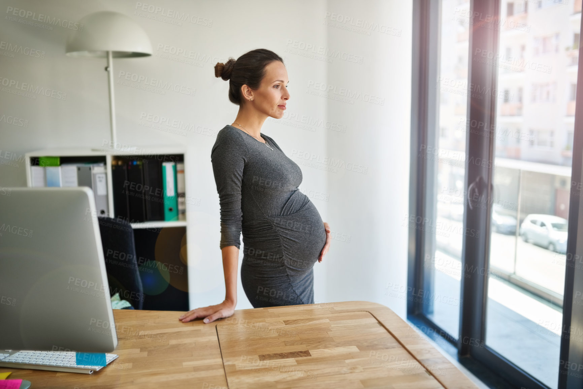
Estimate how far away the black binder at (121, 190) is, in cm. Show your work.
Endpoints: (119, 159), (122, 219)
True size ≈ 34.5 cm
Apparent size = √((122 − 119)² + (219 − 159)²) = 60 px
Focal length ≈ 470 px
Depth = focal length × true size / apparent size = 470 × 34.5 / 60 = 270.2 cm
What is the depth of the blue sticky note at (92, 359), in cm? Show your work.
Endpoints: (75, 359), (106, 360)
True size ≈ 7.3 cm
Apparent size = √((106 − 75)² + (360 − 359)²) = 31 px
Depth = focal length × true size / apparent size = 470 × 7.3 / 31 = 110.7 cm
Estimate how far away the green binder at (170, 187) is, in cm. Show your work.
Endpoints: (168, 161), (171, 221)
True size ≈ 35.3 cm
Apparent size = √((171 − 168)² + (221 − 161)²) = 60 px
Depth = focal length × true size / apparent size = 470 × 35.3 / 60 = 276.5 cm
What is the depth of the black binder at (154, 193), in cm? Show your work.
Endpoints: (152, 158), (154, 220)
True size ≈ 37.0 cm
Apparent size = √((154 − 152)² + (220 − 158)²) = 62 px
Depth = focal length × true size / apparent size = 470 × 37.0 / 62 = 280.5 cm
